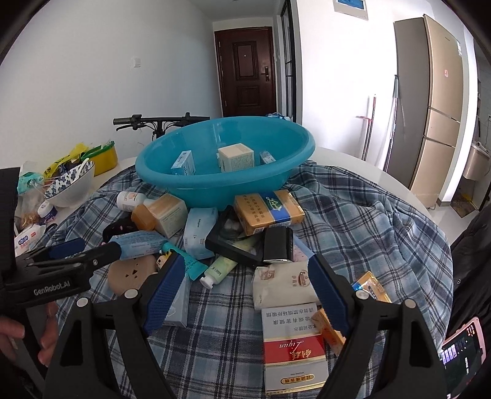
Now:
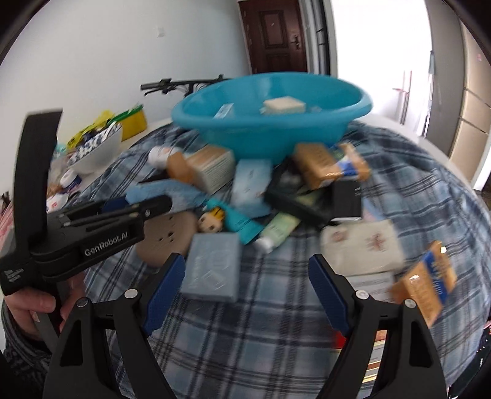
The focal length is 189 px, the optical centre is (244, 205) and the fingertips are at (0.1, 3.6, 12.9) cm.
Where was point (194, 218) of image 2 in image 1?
[153, 259]
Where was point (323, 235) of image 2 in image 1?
[255, 274]
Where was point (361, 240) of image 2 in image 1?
[286, 277]
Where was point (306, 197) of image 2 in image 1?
[245, 241]
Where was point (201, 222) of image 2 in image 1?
[158, 263]
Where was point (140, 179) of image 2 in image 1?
[109, 219]
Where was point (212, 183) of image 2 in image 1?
[169, 228]
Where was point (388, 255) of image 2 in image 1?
[309, 289]
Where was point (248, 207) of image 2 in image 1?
[195, 251]
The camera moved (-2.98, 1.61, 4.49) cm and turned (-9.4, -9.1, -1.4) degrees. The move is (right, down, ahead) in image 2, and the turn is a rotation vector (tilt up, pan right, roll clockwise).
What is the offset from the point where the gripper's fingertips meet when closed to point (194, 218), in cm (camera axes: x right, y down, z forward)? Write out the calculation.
Match in image 1: (153, 259)
Lens distortion: too large to triangulate
Depth by eye ≈ 20.8 cm
Right of the camera = (x - centre x) · depth / focal length = (194 - 244) · 20.8 / 189 = -5.5 cm
Down from the camera = (y - centre y) · depth / focal length = (218 - 205) · 20.8 / 189 = 1.4 cm
Offset = (right, down, depth) - fingertips = (-5.5, 1.4, 20.8) - (0.1, 3.6, 12.9) = (-5.6, -2.2, 7.9) cm
If I closed now, would that point be between the fingertips? no
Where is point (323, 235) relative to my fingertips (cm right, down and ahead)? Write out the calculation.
Match in image 1: (255, 274)
Lens distortion: too large to triangulate
Depth by eye ≈ 16.3 cm
Right of the camera ≈ 7.3 cm
Down from the camera ≈ 2.8 cm
Offset = (right, down, depth) - fingertips = (7.3, 2.8, 16.3) - (0.1, 3.6, 12.9) = (7.2, -0.8, 3.4) cm
If I closed now, would that point be between the fingertips? no
